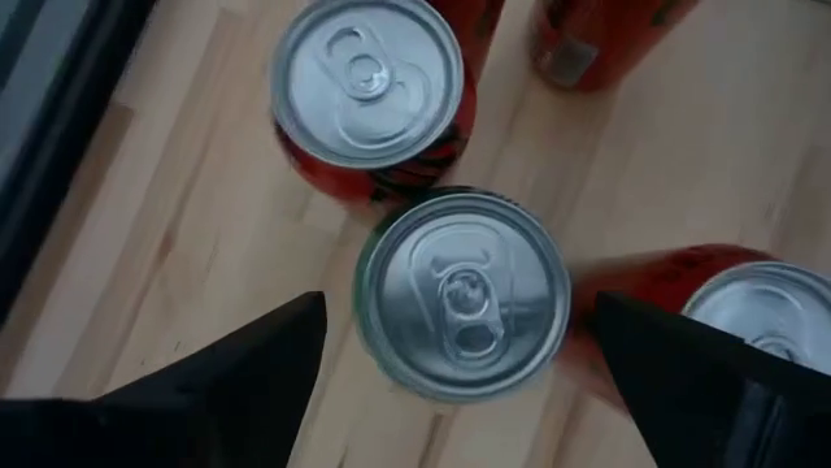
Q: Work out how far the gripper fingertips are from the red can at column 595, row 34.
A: The gap between the jaw tips and the red can at column 595, row 34 is about 0.152m.
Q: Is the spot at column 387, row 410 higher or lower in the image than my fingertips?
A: In the image, the spot at column 387, row 410 appears lower than the fingertips.
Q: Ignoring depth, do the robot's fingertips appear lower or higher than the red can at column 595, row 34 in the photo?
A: The robot's fingertips are lower in the photo.
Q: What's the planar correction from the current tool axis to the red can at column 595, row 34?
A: In the tool frame, pointing the fingers straight at the red can at column 595, row 34 calls for a shift of 0.069m to the right and 0.077m up.
